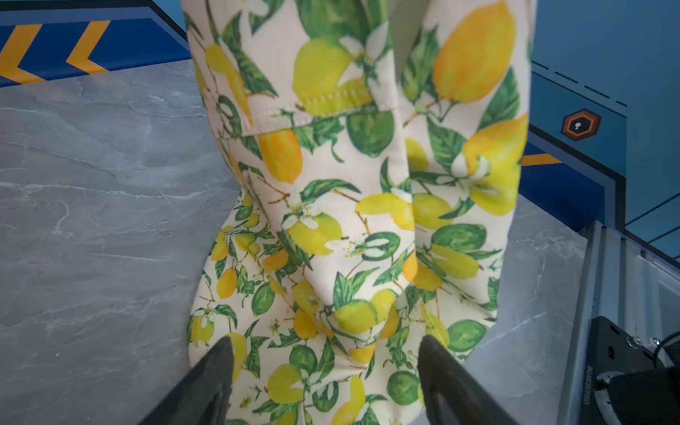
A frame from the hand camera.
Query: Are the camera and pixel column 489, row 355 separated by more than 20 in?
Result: no
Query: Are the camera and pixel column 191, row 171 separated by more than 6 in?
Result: yes
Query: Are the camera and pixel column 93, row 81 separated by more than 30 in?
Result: no
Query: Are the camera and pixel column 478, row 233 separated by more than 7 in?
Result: no
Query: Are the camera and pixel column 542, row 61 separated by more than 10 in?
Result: yes
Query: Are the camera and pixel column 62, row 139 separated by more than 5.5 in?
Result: yes
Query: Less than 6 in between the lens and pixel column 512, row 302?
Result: no
